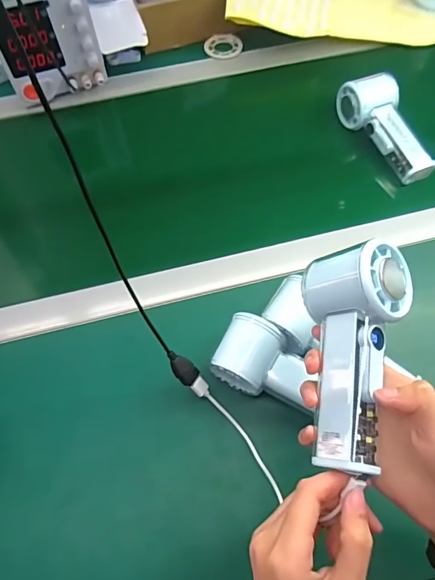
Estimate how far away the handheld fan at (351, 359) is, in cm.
29.6
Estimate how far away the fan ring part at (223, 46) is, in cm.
65.4
